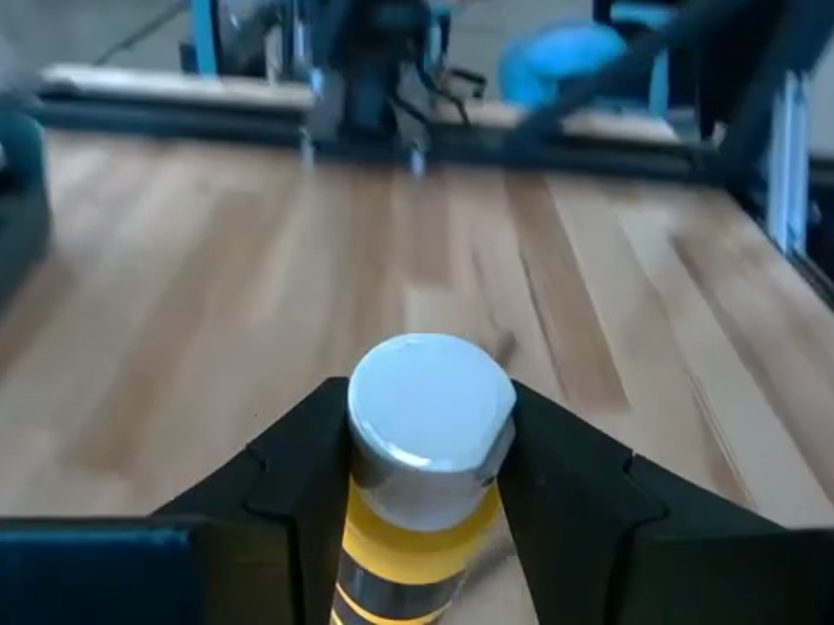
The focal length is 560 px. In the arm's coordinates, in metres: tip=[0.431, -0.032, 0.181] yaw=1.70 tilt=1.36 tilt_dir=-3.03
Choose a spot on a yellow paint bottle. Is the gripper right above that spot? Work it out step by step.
Yellow paint bottle: pixel (410, 469)
Where the gripper would land: (423, 415)
Error right in the picture ≈ -0.005 m
Error up in the picture ≈ -0.026 m
Picture right, in the arm's axes = (cos(yaw), sin(yaw)) = (cos(1.70), sin(1.70)) = (-0.129, 0.992)
Picture up, in the arm's axes = (-sin(yaw), cos(yaw)) = (-0.992, -0.129)
Move = error right · picture right + error up · picture up = -0.005 · (-0.129, 0.992) + (-0.026) · (-0.992, -0.129) = (0.026, -0.002) m
Goal = tip + move = (0.431, -0.032) + (0.026, -0.002) = (0.457, -0.034) m
Length of the move = √(0.026² + (-0.002)²) = 0.026 m
Lined up (within 0.02 m)? 0.026 ≥ 0.02, so no
